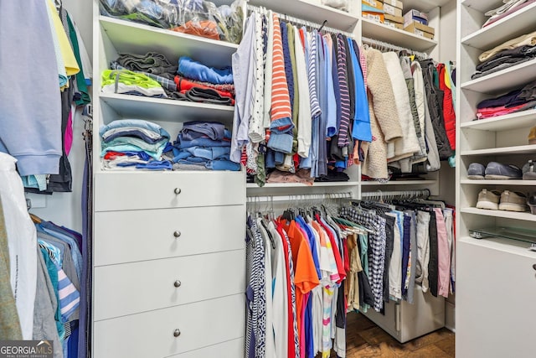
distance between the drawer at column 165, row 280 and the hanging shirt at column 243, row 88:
0.89 metres
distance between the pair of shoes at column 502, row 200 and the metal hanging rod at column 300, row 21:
1.37 metres
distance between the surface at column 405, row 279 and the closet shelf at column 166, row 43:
1.74 metres
